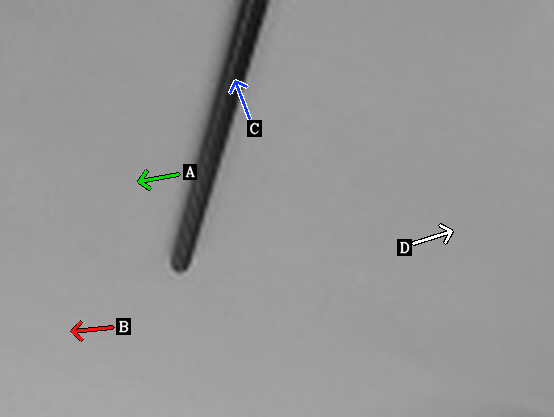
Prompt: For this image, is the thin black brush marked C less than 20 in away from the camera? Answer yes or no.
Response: Yes.

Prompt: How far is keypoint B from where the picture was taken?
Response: It's about 13.0 in away.

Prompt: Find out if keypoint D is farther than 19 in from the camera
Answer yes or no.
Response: No.

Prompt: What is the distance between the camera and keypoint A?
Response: Keypoint A sits about 10.5 in away.

